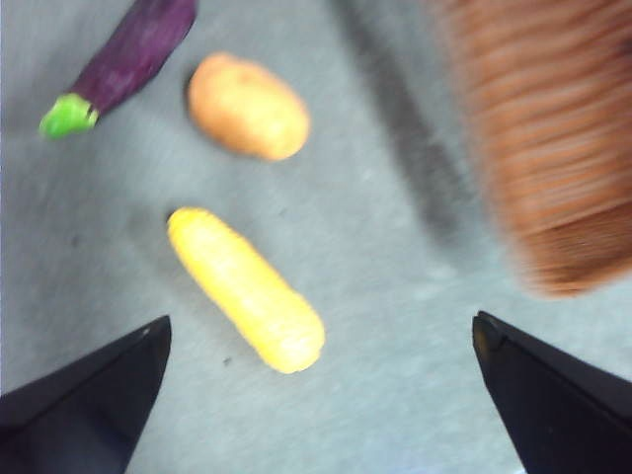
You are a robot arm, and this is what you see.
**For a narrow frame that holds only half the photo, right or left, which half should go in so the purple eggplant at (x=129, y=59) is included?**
Left.

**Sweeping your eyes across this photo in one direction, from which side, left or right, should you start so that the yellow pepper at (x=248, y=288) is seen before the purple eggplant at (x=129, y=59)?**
Right.

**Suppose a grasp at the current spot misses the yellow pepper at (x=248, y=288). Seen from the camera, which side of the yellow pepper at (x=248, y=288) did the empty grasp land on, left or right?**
Right.

